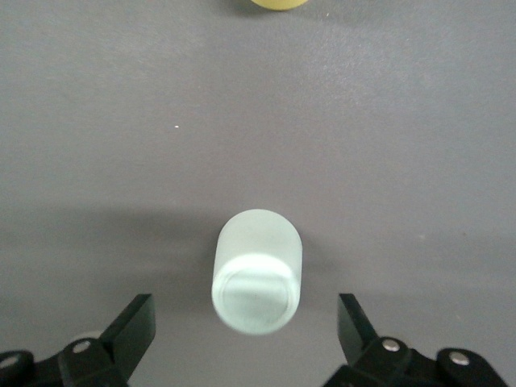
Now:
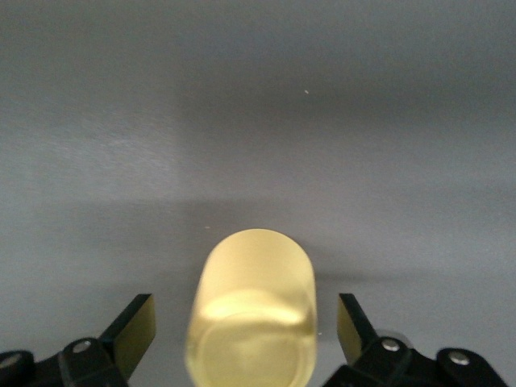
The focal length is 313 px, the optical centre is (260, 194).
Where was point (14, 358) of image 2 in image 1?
on the gripper
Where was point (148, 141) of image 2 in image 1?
out of view
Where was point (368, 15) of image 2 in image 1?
out of view
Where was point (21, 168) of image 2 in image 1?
out of view
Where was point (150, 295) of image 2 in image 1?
on the gripper
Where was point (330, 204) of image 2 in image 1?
out of view
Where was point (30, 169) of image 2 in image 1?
out of view
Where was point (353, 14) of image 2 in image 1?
out of view
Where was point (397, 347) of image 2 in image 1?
on the gripper
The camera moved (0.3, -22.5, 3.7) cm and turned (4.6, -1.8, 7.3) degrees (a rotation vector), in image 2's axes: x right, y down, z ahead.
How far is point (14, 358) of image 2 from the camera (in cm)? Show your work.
In image 1: it moves with the camera, so can't triangulate
Depth ≈ 9.8 cm
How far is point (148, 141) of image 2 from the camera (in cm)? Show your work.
In image 1: out of view, so can't triangulate
Depth ≈ 20.9 cm
